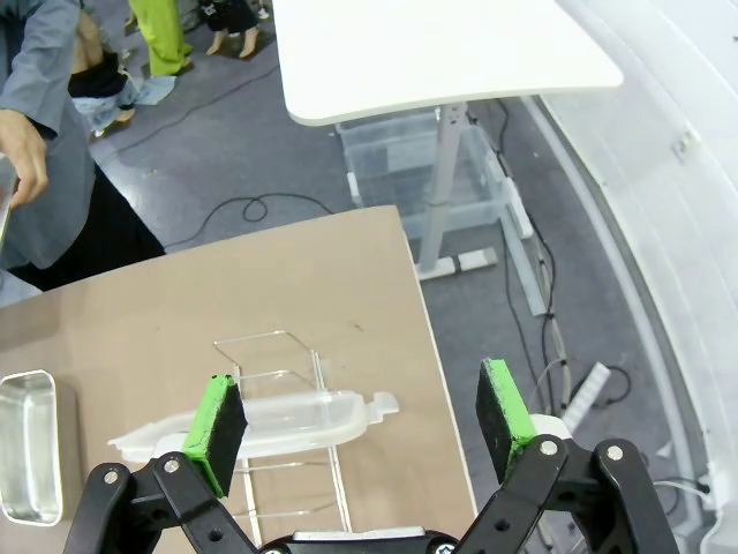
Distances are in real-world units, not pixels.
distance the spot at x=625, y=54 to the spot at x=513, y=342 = 1062 millimeters
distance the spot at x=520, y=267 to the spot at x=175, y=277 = 1265 millimeters
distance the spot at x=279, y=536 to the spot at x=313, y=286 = 280 millimeters
